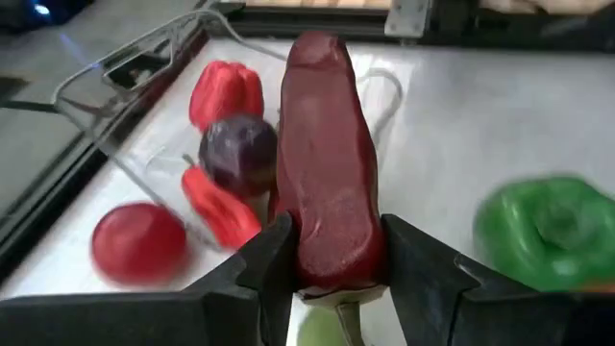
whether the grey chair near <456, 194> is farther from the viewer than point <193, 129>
no grey chair in view

Where in the image do you see a long dark-red pepper, and how far from the camera (in inches)?
<327, 173>, 4.2 inches

